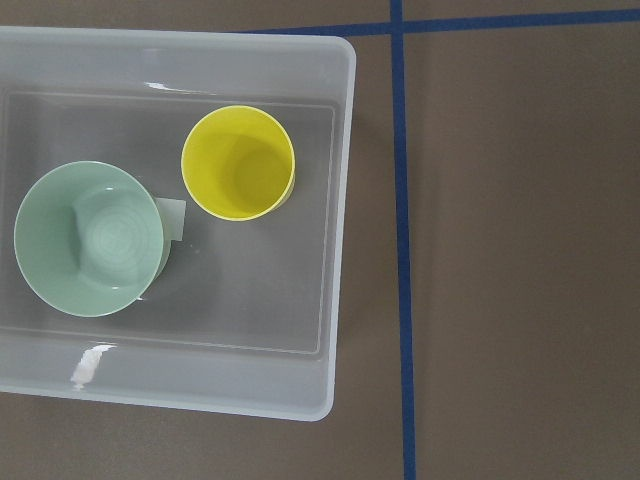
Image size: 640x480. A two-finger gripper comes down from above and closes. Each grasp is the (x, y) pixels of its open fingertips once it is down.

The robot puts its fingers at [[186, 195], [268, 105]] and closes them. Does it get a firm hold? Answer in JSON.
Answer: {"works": true}

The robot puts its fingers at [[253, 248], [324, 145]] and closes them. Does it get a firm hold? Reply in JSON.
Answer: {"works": false, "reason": "slips"}

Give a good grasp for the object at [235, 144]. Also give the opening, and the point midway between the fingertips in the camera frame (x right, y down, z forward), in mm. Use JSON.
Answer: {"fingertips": [[213, 222], [281, 116]], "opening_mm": 90, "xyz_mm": [-53, -52, 335]}

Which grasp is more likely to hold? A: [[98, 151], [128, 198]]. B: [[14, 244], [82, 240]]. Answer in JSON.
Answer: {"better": "B", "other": "slips"}

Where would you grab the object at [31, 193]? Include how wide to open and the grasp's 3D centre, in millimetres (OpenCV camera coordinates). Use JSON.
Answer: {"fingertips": [[107, 277], [108, 326]], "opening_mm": 41, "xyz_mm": [-177, 50, 387]}

